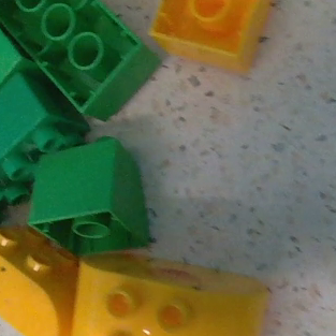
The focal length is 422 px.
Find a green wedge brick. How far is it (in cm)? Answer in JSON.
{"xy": [87, 199], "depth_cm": 13.7}
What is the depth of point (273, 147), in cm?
15.0
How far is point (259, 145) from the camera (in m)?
0.151
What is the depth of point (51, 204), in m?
0.141
